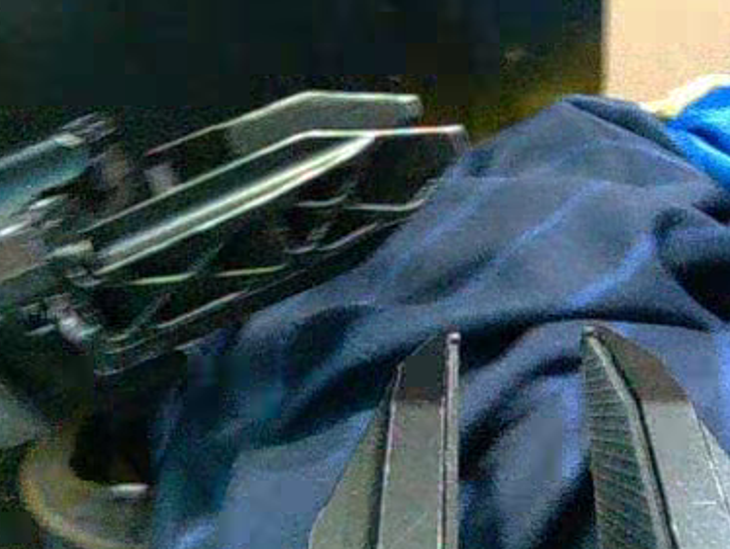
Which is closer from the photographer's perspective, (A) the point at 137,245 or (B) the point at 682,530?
(B) the point at 682,530

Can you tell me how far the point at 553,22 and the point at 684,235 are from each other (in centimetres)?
30.6

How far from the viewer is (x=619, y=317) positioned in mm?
156

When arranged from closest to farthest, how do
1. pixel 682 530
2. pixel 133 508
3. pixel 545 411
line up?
pixel 682 530 < pixel 545 411 < pixel 133 508

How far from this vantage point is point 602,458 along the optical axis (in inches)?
3.75

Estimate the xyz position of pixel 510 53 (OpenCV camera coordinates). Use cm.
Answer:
(8.3, -12.6, 44.3)

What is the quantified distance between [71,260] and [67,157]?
21mm

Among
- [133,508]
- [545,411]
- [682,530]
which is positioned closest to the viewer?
[682,530]

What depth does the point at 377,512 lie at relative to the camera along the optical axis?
76 mm

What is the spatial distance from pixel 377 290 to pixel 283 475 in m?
0.042

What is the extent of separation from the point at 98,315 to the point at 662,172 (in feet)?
0.458

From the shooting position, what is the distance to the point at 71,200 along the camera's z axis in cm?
16.8

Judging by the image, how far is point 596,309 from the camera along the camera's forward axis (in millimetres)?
154

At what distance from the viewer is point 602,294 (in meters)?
0.156

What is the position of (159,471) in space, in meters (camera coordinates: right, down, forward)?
(-0.046, 0.044, 0.184)

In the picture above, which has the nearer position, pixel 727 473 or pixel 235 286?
pixel 727 473

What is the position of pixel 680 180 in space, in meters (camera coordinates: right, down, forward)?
(0.081, -0.024, 0.197)

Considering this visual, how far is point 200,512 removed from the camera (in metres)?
0.165

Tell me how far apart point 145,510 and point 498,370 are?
98 mm

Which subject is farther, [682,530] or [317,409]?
[317,409]

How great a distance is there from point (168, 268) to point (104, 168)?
0.088ft

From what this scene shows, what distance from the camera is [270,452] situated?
0.157 metres

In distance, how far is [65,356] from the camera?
17.0 centimetres
